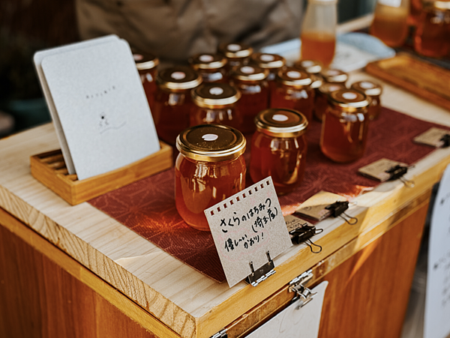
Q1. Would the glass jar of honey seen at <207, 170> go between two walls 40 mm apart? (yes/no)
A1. no

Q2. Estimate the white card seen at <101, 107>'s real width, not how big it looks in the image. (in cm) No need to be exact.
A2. About 10 cm across.

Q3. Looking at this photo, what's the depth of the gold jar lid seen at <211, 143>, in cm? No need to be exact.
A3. It's roughly 75 cm from the lens.

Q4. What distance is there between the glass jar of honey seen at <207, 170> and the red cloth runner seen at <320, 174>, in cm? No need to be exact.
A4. Approximately 20 cm.

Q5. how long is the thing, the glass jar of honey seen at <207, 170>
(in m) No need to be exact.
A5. My estimate is 0.10 m.

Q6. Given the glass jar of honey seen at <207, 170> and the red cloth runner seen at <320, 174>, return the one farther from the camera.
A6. The red cloth runner is more distant.

